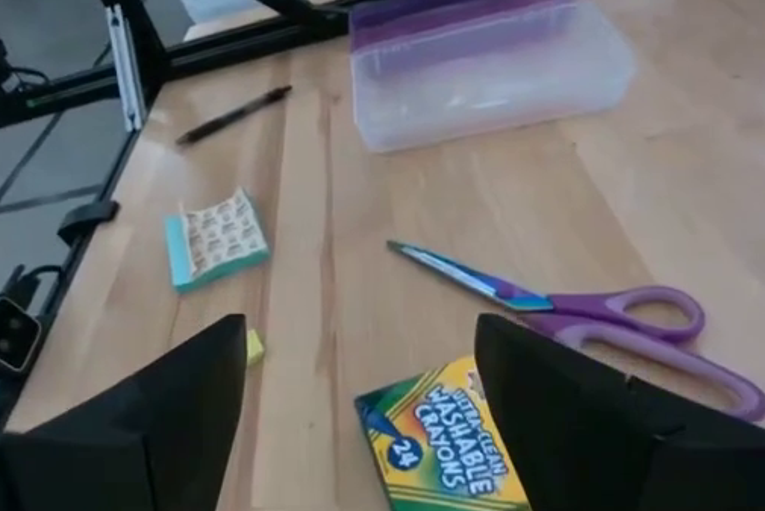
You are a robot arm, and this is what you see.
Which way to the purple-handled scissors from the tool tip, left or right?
Right.

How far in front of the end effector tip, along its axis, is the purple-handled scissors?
~13.8cm.

